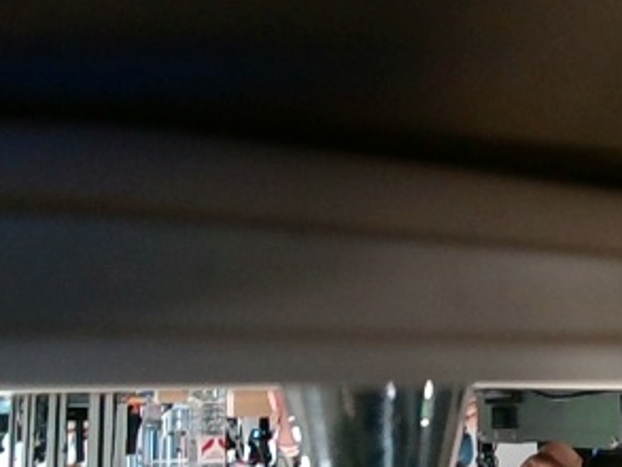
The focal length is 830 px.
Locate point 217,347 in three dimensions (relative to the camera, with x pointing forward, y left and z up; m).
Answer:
(0.046, 0.005, -0.006)

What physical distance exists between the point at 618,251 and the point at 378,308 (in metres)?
0.018

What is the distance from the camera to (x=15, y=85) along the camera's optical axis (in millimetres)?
45

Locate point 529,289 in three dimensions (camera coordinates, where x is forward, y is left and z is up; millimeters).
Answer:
(52, -14, -4)

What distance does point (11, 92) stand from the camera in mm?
45

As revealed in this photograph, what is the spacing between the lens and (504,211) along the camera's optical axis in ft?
0.173

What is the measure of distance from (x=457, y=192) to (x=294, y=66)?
13 millimetres

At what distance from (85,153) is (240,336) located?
13 millimetres

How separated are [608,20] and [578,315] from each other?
1.9 cm

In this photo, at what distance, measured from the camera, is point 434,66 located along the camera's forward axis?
0.048m

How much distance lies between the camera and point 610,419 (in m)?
0.441

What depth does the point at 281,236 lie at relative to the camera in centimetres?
4.7

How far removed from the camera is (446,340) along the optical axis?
0.051 metres

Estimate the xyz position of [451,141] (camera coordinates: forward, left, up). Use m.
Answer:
(0.053, -0.009, 0.006)

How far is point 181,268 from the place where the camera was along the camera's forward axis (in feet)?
0.146

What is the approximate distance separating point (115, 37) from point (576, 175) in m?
0.032

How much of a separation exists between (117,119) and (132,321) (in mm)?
12

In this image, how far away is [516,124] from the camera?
5.3 centimetres
